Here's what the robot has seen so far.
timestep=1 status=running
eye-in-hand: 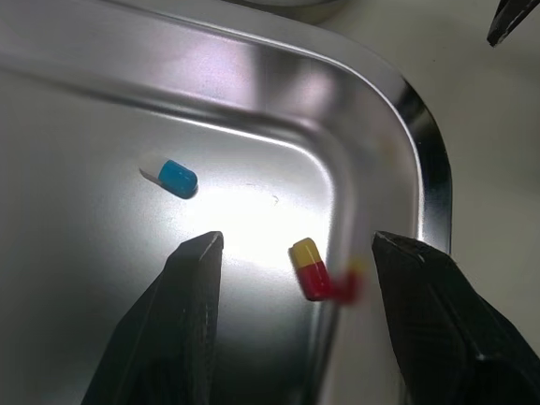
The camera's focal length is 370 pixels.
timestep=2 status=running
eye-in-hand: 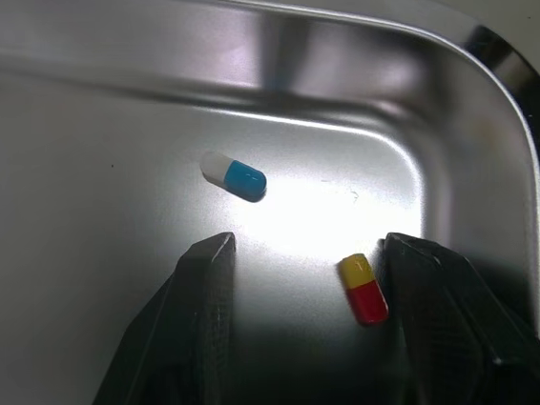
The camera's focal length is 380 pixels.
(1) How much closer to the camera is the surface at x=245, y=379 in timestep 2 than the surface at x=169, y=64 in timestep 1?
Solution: 0.8 inches.
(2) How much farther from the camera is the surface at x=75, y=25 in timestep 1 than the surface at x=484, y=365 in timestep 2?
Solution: 2.0 inches.
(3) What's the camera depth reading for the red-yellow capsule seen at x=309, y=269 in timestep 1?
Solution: About 4.3 inches.
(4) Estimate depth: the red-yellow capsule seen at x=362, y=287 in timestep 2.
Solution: About 3.8 inches.
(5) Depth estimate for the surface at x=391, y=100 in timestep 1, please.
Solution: About 4.3 inches.
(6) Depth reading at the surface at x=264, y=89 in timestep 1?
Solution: About 4.6 inches.
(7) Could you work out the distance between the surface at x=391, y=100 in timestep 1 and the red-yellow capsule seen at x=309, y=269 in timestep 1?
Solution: About 2.2 inches.
